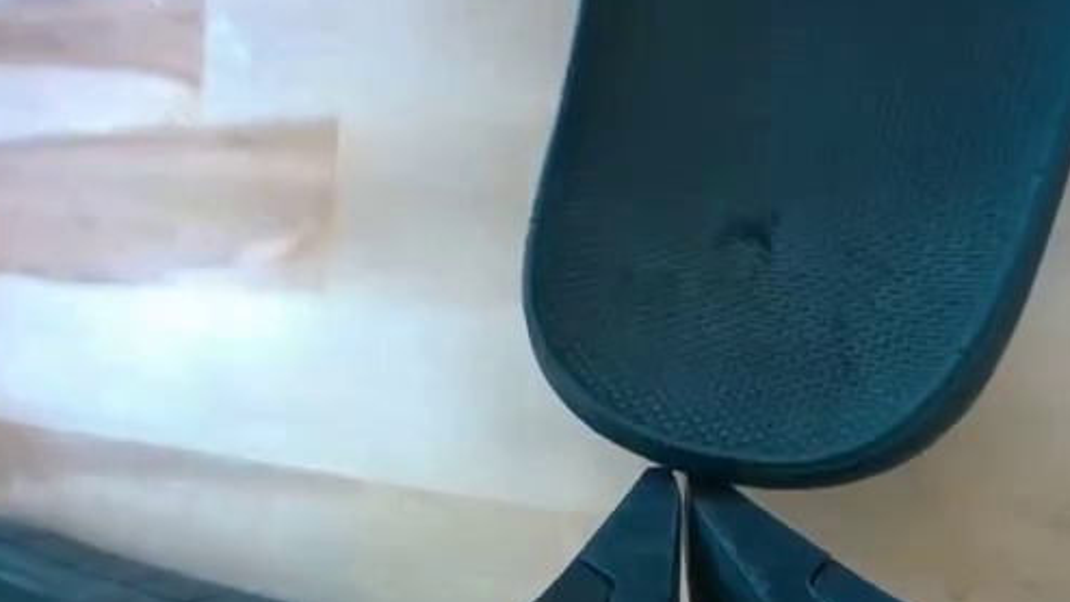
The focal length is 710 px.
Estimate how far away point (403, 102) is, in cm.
16.5
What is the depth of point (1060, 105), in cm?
11.3
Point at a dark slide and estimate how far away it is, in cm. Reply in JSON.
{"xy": [813, 146], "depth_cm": 12.3}
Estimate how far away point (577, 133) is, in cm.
13.9
